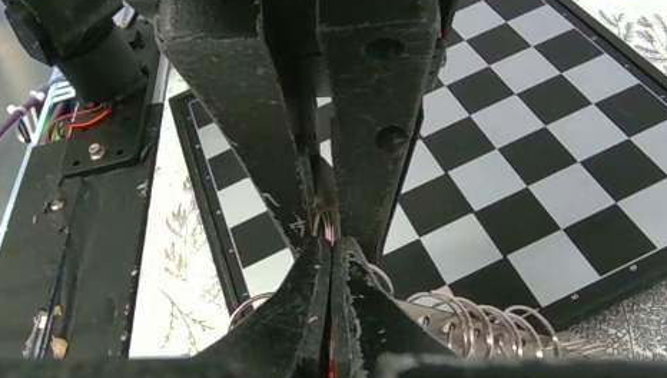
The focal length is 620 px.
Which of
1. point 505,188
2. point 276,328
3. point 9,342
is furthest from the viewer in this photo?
point 9,342

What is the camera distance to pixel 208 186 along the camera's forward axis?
44.2 centimetres

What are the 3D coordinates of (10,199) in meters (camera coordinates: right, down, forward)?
(-0.269, 0.009, 0.514)

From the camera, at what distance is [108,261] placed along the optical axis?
448 mm

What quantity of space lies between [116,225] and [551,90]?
0.330m

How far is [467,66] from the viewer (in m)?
0.451

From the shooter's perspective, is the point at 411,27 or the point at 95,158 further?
the point at 95,158

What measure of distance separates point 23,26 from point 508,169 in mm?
370

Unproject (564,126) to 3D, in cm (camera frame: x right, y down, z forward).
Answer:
(14.8, -4.0, 39.6)

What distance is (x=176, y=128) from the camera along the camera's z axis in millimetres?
490

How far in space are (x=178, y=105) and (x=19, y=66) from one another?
0.250 m

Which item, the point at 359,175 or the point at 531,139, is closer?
the point at 359,175

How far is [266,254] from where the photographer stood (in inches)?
15.48

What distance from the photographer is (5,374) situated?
0.034m

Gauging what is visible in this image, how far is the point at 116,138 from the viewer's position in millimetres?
521

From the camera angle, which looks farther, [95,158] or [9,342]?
[95,158]

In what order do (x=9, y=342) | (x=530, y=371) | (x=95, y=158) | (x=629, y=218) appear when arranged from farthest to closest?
(x=95, y=158)
(x=9, y=342)
(x=629, y=218)
(x=530, y=371)

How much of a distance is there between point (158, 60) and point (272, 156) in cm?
46.2

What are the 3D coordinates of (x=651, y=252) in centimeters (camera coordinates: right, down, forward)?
(17.0, 3.4, 33.0)

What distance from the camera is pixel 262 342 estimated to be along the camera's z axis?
84 millimetres

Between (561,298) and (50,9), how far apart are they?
1.320 feet

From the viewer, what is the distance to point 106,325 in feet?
1.359

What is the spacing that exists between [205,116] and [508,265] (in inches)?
10.47
